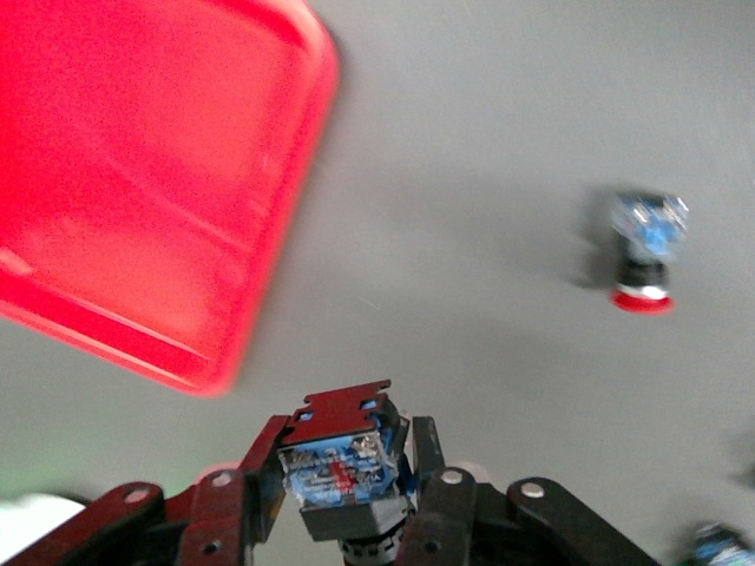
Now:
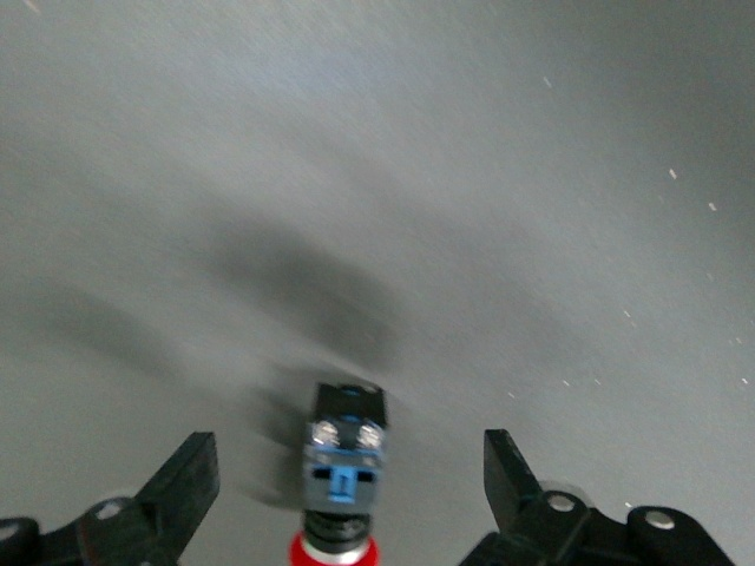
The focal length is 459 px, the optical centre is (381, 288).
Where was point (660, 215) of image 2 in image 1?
out of view
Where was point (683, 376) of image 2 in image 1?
out of view
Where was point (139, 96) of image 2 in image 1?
[527, 51]
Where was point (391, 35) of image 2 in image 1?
out of view
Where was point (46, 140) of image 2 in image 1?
[476, 89]
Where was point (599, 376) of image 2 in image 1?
out of view
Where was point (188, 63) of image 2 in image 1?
[554, 25]
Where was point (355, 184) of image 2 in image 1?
[653, 72]
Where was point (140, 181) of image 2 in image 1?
[525, 100]
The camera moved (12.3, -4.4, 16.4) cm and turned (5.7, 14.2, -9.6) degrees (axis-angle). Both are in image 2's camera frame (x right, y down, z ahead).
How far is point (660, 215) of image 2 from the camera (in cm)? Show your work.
Match in image 1: out of view, so can't triangulate
Depth by eye ≈ 17.9 cm
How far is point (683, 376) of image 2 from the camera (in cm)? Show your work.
Match in image 1: out of view, so can't triangulate
Depth by eye ≈ 20.3 cm
